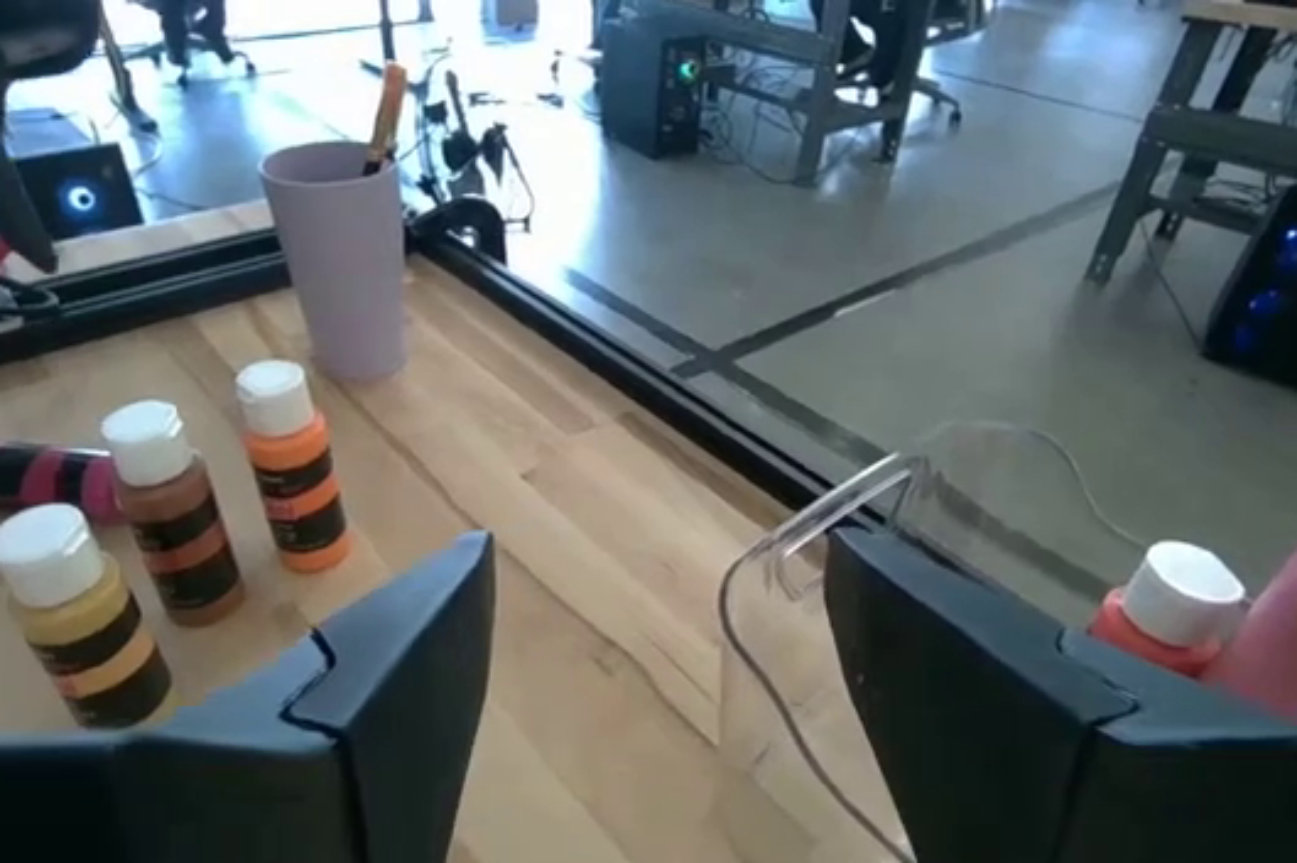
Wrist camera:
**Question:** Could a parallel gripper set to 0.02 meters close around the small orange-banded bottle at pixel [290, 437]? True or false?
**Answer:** False

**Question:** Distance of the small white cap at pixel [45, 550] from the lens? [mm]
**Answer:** 246 millimeters

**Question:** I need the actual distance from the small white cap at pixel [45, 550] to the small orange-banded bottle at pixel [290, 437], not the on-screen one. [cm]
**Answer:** 10.4 centimeters

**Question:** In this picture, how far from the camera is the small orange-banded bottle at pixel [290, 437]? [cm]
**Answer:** 33.4 centimeters

